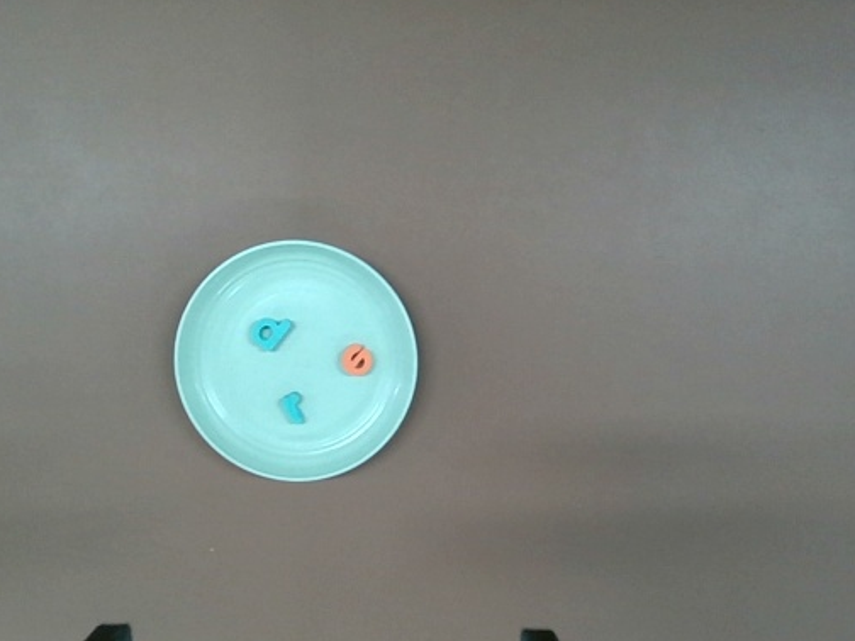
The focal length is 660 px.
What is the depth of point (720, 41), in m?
0.518
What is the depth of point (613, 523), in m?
0.589
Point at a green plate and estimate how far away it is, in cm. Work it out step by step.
Pixel: (228, 411)
Edges: (173, 361), (418, 361)
Apparent size = 418 - 173 = 245 px
True size ≈ 19.9 cm
Depth = focal length * true size / apparent size = 660 * 19.9 / 245 = 53.6 cm
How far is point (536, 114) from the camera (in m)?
0.526
